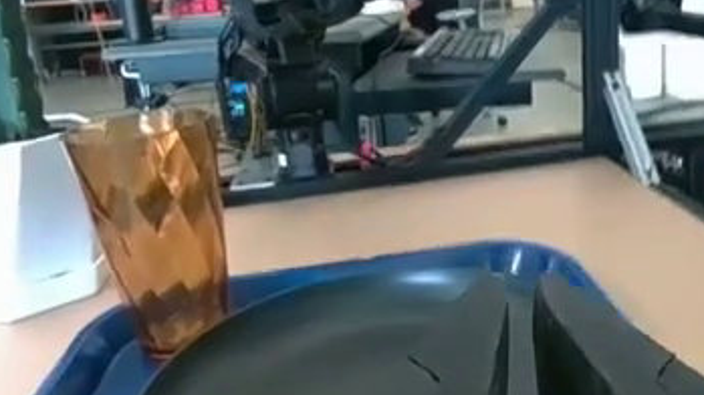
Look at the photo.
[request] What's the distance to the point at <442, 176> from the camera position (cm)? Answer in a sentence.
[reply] The point at <442, 176> appears at a camera distance of 80.1 cm.
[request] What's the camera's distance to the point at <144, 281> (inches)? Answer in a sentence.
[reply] The point at <144, 281> sits 17.6 in from the camera.
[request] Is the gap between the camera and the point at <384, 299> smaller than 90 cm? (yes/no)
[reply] yes
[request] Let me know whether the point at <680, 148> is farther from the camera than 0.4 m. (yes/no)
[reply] yes
